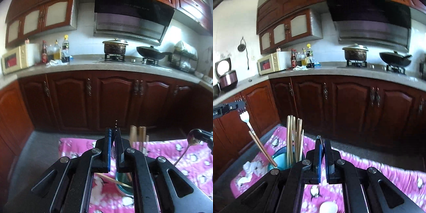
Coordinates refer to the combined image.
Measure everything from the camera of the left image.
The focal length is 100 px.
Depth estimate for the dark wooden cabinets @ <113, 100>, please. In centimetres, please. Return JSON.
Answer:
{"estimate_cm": 89.3}
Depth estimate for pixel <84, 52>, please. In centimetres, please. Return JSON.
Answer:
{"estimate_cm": 114.8}
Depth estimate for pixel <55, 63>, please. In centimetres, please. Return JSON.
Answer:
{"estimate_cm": 76.3}
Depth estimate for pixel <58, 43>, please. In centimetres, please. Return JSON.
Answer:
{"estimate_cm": 104.0}
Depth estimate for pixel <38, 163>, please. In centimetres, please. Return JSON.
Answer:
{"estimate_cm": 73.5}
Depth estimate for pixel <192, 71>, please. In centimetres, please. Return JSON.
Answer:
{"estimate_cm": 103.0}
